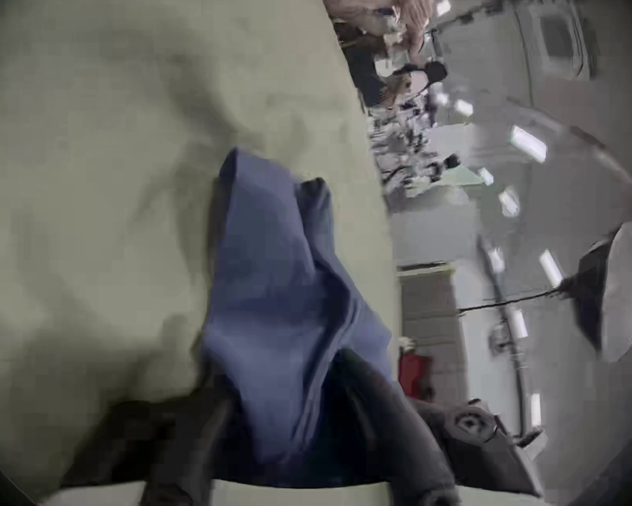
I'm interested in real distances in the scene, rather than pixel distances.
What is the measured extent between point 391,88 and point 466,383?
6.441ft

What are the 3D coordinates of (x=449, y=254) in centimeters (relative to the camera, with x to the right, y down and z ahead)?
(217.7, 5.6, 329.7)

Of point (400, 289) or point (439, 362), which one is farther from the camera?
point (400, 289)

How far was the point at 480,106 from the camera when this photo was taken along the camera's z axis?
4.784 metres

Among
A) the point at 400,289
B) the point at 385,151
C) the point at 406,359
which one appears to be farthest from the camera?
the point at 385,151

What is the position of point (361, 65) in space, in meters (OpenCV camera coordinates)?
(0.384, -1.471, 1.361)

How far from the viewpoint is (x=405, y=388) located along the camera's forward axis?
0.794m

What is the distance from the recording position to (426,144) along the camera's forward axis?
241.4 centimetres

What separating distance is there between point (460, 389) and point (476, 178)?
3.568 m

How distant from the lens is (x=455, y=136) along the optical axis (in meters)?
4.511

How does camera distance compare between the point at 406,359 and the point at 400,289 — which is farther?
the point at 400,289

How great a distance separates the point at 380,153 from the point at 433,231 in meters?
1.534

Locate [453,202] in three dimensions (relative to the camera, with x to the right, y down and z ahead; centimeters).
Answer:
(208.5, -71.6, 296.4)

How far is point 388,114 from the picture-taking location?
3.095 m

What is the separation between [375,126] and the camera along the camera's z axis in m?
3.453

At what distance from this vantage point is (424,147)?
95.18 inches

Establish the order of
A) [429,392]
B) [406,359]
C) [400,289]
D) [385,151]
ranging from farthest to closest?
[385,151] → [400,289] → [406,359] → [429,392]

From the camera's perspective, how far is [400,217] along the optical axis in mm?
3226

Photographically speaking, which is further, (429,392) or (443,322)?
(443,322)

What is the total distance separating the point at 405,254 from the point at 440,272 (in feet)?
7.768

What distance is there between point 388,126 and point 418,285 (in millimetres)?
3203

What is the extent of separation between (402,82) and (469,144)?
4813 millimetres

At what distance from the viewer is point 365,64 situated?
4.430ft
